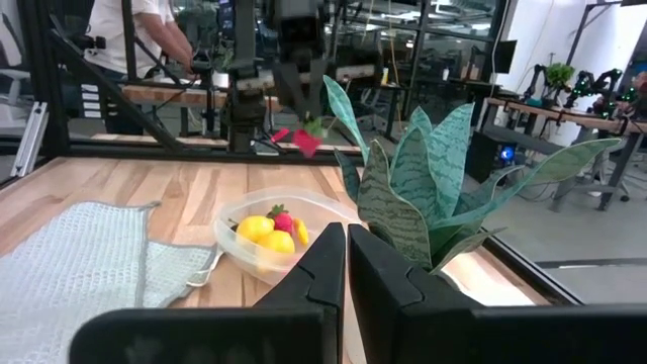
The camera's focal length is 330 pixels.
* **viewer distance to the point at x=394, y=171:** 9.7 inches.
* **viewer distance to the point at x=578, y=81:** 119.0 inches.
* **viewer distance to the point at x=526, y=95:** 132.6 inches.
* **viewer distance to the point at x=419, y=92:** 165.7 inches.
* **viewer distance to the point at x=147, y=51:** 68.6 inches.
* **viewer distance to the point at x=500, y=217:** 111.5 inches.
